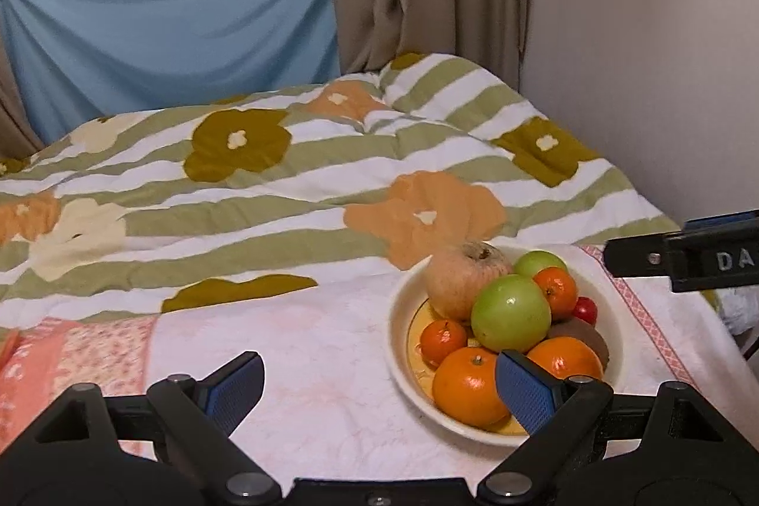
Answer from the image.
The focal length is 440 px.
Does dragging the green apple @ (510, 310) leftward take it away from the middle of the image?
no
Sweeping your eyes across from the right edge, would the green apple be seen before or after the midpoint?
before
